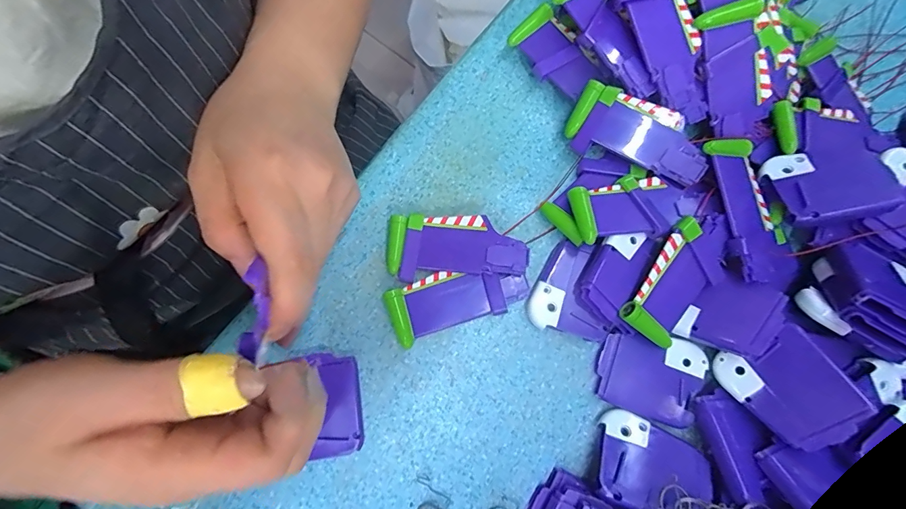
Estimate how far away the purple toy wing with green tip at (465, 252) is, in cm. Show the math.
Edge pixels: (386, 249), (528, 249)
True size: about 9.3 cm
Size in the image = 528 - 386 = 142 px
Focal length: about 420 px
Depth = focal length * true size / size in the image = 420 * 9.3 / 142 = 27.5 cm
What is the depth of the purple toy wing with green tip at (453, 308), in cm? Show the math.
Edge pixels: (393, 329), (525, 276)
True size: about 9.2 cm
Size in the image = sqrt((525 - 393)^2 + (329 - 276)^2) = 142 px
Depth = focal length * true size / size in the image = 420 * 9.2 / 142 = 27.2 cm
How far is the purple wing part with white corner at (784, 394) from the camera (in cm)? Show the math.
Edge pixels: (722, 351), (818, 450)
True size: about 7.7 cm
Size in the image = sqrt((818 - 722)^2 + (450 - 351)^2) = 138 px
Depth = focal length * true size / size in the image = 420 * 7.7 / 138 = 23.4 cm
